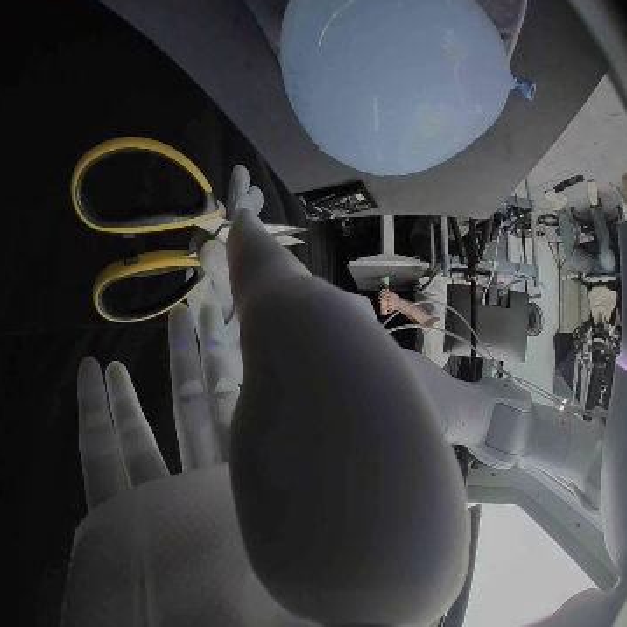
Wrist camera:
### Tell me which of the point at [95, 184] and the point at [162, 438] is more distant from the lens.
The point at [162, 438]

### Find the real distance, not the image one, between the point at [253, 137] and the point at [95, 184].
360mm

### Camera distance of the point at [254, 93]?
304mm

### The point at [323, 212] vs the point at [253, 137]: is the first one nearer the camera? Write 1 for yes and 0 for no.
0

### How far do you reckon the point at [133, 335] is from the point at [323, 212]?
600mm

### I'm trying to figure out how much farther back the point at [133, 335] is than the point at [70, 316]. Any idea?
167mm

